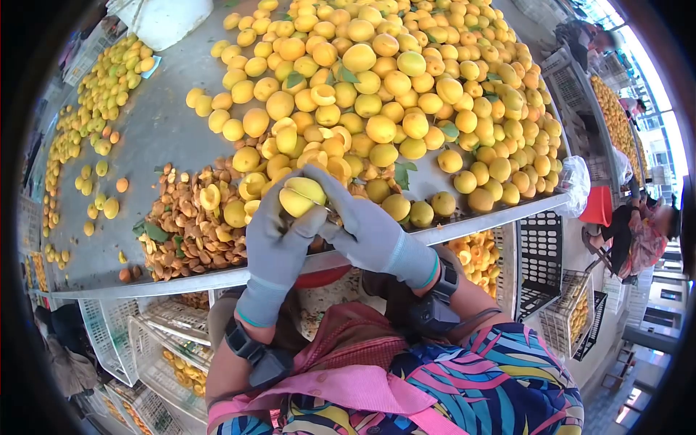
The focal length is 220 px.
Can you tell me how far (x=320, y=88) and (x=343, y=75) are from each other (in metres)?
0.05

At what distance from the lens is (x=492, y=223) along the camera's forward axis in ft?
1.19

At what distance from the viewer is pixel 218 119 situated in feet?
1.00

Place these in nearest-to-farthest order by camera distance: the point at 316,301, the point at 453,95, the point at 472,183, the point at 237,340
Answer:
the point at 237,340
the point at 453,95
the point at 472,183
the point at 316,301

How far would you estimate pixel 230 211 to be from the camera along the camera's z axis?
317 mm

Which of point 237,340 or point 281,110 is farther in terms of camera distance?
point 281,110

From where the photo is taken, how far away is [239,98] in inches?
12.58

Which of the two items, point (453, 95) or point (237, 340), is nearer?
point (237, 340)

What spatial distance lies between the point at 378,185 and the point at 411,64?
21.9cm

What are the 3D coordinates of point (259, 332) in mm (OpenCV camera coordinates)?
(-113, 123, 218)

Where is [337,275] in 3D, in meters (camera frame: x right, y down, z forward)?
(-0.051, 0.129, 0.559)

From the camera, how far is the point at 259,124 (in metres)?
0.33

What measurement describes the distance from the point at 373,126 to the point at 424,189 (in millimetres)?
168

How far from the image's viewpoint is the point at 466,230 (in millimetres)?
351

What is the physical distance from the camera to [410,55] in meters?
0.28

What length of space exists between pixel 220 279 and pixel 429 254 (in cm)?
30.4

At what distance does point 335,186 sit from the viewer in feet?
0.75

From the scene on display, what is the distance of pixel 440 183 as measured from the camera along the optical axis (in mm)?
419

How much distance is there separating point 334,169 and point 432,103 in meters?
0.21

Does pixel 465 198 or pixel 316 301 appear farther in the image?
pixel 316 301

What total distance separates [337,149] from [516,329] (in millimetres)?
379

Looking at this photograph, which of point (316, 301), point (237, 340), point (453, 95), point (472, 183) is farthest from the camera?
point (316, 301)

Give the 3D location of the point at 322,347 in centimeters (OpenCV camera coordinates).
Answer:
(-6.4, 22.2, 36.0)
